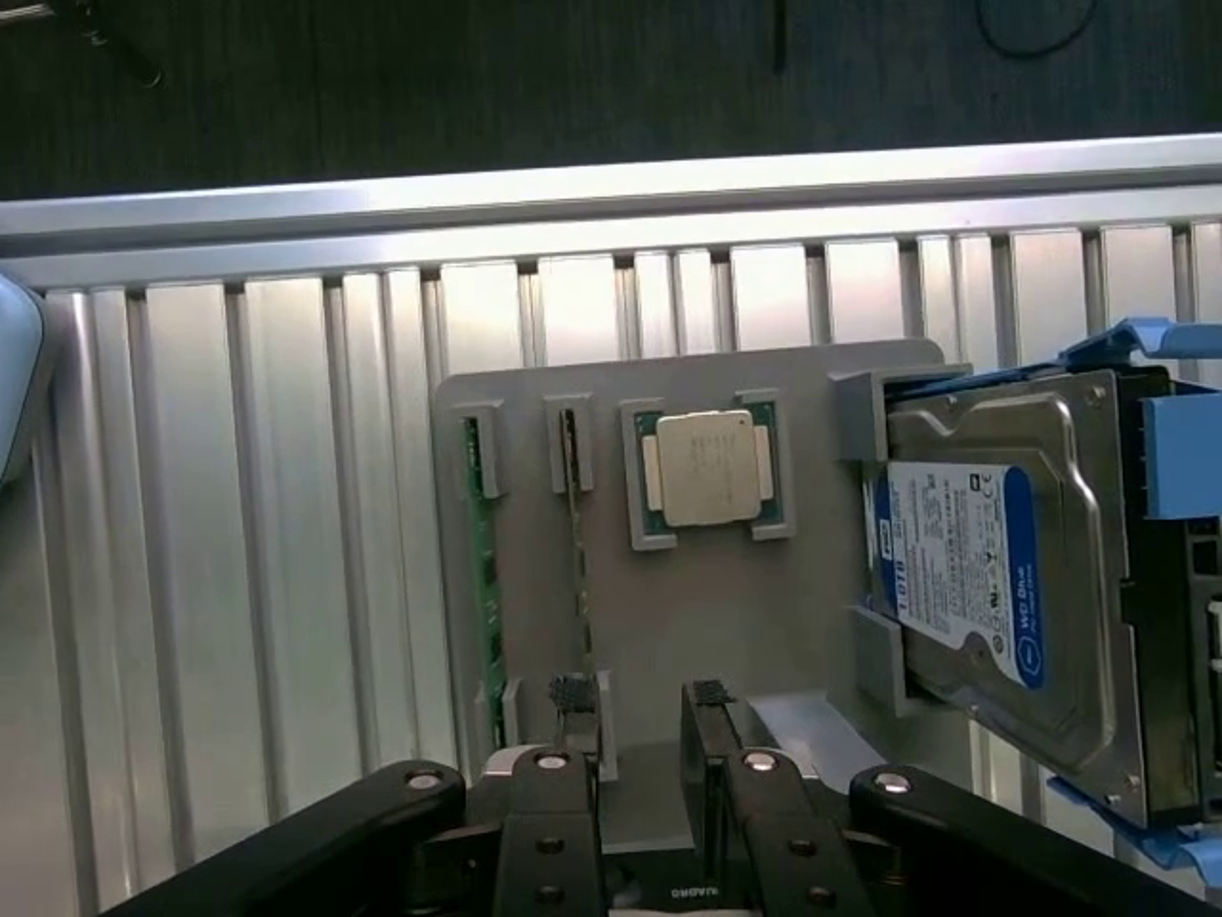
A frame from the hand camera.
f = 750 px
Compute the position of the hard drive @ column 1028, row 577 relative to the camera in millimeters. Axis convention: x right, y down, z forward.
109, 29, 193
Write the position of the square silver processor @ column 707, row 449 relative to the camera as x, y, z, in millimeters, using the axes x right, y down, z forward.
38, -7, 291
